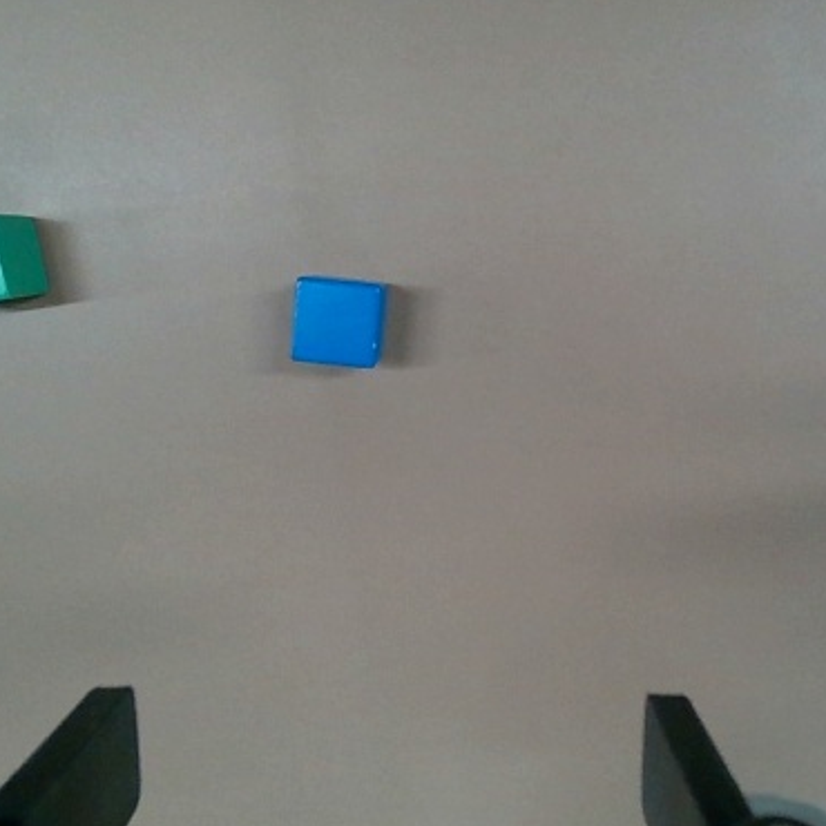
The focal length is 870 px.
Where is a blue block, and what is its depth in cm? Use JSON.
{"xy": [340, 313], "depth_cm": 51.0}
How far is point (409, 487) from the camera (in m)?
0.57
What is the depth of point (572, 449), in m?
0.56
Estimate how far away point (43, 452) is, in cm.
57.3
